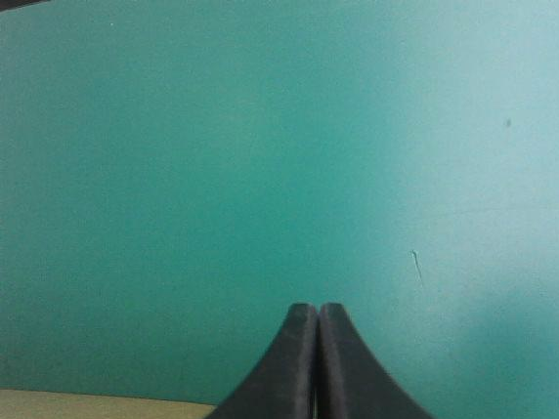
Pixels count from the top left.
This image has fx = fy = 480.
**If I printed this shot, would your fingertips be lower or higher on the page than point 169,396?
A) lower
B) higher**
B)

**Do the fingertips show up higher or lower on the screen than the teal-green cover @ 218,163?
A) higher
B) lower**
B)

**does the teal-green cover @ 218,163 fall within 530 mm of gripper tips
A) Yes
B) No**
A)

